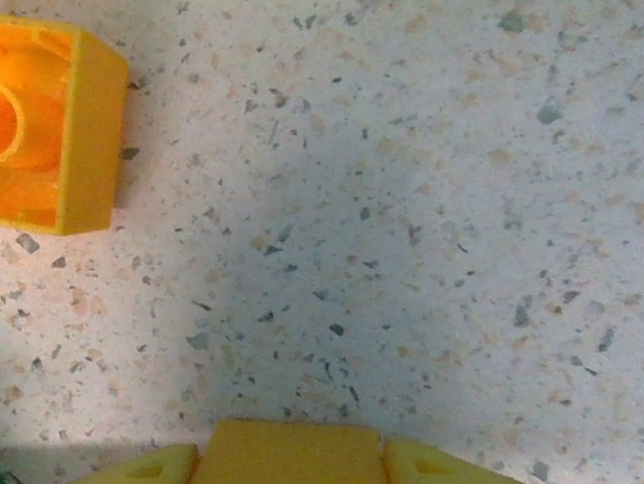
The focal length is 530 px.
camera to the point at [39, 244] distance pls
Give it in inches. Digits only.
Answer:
4.0
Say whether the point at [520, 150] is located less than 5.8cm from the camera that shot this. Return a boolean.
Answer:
false
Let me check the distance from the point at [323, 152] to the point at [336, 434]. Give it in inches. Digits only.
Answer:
2.1
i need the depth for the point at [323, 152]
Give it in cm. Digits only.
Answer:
10.0
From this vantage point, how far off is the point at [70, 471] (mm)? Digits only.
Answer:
106
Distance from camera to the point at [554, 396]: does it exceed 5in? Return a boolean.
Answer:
false
